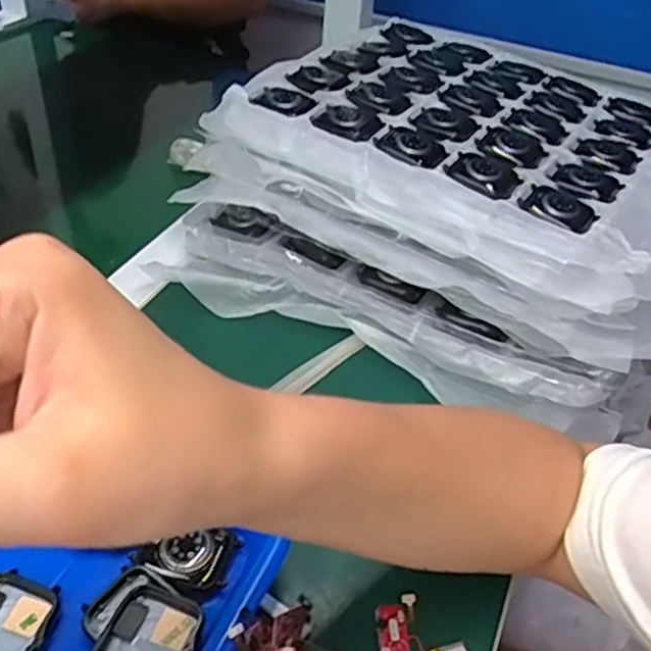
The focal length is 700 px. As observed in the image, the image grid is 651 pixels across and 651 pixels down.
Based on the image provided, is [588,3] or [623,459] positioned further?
[588,3]

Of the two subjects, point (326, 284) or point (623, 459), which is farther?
point (326, 284)

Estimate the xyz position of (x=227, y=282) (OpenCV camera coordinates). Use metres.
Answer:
(-0.068, -0.030, 0.492)

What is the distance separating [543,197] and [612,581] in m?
0.236

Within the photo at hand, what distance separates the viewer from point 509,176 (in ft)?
1.458

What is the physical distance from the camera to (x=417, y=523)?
0.860ft

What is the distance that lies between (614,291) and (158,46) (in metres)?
0.989

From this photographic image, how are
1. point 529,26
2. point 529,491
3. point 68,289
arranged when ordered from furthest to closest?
point 529,26 → point 529,491 → point 68,289

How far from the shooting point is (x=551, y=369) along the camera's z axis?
0.426 meters

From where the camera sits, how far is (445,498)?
0.263 metres

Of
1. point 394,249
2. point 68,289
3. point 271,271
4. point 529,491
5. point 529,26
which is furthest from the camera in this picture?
point 529,26

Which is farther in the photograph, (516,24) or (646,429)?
(516,24)

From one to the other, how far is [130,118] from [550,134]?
3.196 feet

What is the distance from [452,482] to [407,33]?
469mm

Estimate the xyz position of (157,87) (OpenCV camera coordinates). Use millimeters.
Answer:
(-291, -415, 1232)

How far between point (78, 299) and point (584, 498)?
0.234m

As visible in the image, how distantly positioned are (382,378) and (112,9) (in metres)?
0.873

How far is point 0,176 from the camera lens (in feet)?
5.819

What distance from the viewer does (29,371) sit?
0.157 metres

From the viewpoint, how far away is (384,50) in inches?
22.85

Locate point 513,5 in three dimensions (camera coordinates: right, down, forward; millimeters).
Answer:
(298, -507, 1091)

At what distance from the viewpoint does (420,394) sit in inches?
17.62

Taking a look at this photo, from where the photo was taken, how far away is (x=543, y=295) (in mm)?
414
